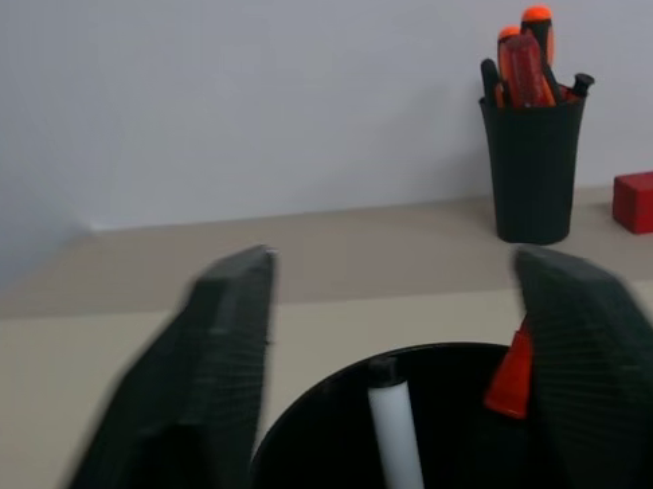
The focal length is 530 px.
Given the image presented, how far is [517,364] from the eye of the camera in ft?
0.422

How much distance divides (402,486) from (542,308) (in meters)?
0.072

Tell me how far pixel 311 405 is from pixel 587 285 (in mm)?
81

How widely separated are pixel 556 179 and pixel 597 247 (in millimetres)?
65

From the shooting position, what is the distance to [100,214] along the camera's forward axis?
60.9 centimetres

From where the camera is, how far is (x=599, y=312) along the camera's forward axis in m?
0.071

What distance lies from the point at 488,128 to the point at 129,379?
407 millimetres

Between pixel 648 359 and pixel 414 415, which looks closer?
pixel 648 359

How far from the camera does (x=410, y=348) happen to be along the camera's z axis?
0.144m

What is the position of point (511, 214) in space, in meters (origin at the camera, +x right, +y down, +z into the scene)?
(0.155, -0.025, 0.440)

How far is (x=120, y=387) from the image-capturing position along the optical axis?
6.7 centimetres

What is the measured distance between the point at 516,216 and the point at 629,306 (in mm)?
386

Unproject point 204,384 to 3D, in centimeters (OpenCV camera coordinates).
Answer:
(-1.5, 1.7, 6.6)

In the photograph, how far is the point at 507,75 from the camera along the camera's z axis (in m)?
0.394

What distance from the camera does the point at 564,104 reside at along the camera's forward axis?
1.292ft

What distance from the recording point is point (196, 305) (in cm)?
7.8

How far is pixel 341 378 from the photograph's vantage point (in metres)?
0.140

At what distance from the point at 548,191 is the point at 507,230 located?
0.155 ft

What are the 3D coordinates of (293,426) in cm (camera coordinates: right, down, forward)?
(-0.8, 4.5, 13.3)
